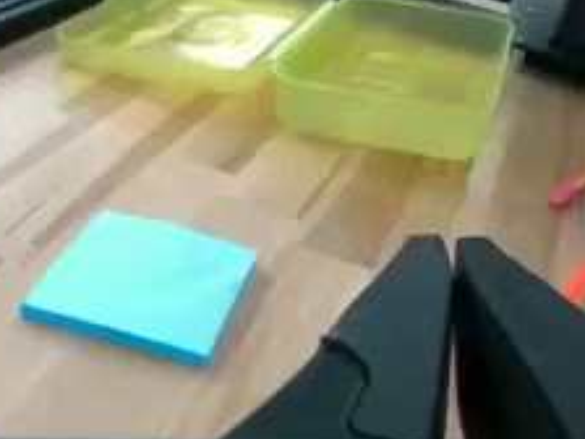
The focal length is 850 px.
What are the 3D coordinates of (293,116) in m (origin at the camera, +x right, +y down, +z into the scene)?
(0.002, -0.063, 0.513)

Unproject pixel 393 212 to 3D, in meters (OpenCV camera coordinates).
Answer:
(0.055, -0.004, 0.461)

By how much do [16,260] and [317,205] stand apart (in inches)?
6.10

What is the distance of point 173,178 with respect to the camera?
450mm

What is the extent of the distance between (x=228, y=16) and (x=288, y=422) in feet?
2.060

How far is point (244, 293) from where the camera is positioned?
1.242 ft

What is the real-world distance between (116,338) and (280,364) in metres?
0.064

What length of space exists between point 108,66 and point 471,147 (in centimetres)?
23.2

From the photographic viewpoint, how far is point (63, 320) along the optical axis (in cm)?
34.1

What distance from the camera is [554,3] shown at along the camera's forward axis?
76.5 cm

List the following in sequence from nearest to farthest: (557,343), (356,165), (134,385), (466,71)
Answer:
(557,343) < (134,385) < (356,165) < (466,71)

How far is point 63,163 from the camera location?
0.444 metres

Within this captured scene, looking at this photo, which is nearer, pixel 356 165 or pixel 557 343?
pixel 557 343

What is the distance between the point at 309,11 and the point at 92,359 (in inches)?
17.33

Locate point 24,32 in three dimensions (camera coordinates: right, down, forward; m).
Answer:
(-0.175, -0.124, 0.569)

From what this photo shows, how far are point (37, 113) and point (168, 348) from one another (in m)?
0.206

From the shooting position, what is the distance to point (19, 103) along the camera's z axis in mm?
490

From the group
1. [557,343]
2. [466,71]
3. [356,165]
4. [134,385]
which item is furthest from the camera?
[466,71]

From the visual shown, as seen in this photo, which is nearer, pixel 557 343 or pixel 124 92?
pixel 557 343

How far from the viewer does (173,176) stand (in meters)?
0.453

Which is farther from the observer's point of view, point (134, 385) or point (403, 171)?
point (403, 171)

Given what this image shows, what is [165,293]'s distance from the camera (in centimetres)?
35.9

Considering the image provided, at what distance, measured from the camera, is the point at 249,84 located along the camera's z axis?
0.537m
